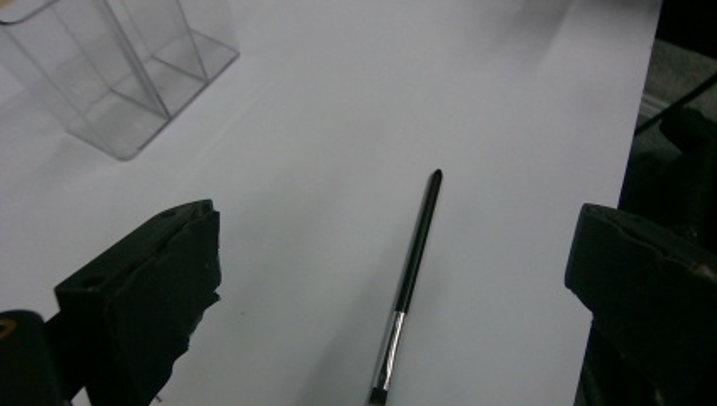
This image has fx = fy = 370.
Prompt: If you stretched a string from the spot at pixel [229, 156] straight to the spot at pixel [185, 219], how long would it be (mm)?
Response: 174 mm

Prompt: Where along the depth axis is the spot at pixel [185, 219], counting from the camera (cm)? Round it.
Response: 8 cm

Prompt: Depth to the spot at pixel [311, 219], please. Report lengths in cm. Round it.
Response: 23 cm

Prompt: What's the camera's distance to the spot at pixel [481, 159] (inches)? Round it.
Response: 10 in

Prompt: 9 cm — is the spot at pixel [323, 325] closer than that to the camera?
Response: no

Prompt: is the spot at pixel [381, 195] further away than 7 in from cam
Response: yes

